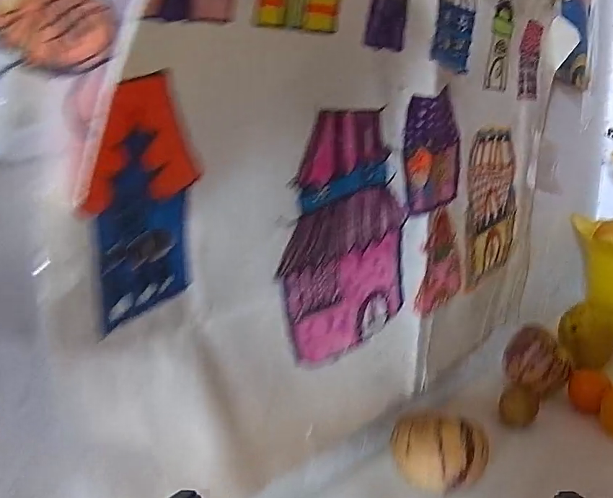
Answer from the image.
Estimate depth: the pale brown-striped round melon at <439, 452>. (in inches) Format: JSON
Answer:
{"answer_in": 9.2}
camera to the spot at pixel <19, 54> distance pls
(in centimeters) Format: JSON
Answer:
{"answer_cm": 13.0}
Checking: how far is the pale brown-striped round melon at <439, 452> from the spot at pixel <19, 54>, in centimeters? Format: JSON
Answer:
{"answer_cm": 23.5}
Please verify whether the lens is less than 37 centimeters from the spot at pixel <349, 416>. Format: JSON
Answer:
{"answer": true}
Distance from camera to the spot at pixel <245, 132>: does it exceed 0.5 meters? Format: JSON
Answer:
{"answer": false}
